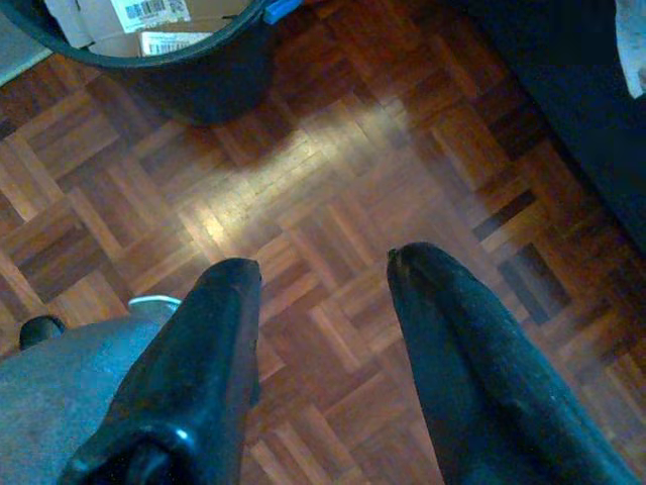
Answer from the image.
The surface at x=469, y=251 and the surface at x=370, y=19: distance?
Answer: It comes to 41.0cm.
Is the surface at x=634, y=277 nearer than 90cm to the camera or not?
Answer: yes
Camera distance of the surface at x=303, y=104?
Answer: Around 65.3cm.
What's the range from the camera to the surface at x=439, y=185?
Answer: It's roughly 66.4cm from the lens.
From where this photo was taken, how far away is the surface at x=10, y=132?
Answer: Its depth is about 64.1cm.
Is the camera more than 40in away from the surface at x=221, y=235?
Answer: no
